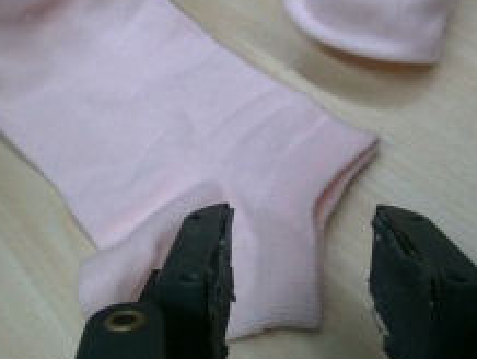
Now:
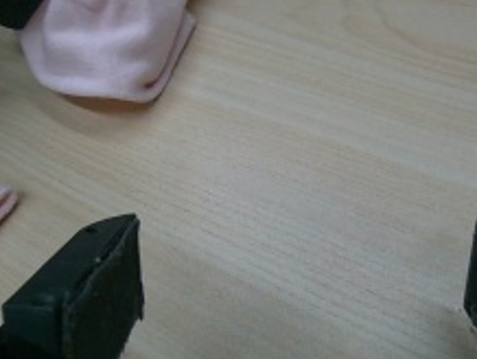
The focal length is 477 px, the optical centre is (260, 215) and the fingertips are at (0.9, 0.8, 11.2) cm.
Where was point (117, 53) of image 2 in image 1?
[421, 9]
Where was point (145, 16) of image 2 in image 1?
out of view
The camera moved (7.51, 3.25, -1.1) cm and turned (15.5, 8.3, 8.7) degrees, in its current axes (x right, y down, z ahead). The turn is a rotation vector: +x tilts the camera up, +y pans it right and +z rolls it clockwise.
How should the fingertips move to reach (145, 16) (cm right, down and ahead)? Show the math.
Same point in image 1: out of view, so can't triangulate
Depth by eye ≈ 17.1 cm
Right of the camera = (x - centre x) * depth / focal length = (145 - 260) * 17.1 / 477 = -4.1 cm
Down from the camera = (y - centre y) * depth / focal length = (16 - 215) * 17.1 / 477 = -7.1 cm
From the fingertips = (right, down, depth) - fingertips = (-4.1, -7.1, 17.1) - (0.9, 0.8, 11.2) = (-5.0, -7.9, 5.9) cm
Would the fingertips close on that exact spot? no
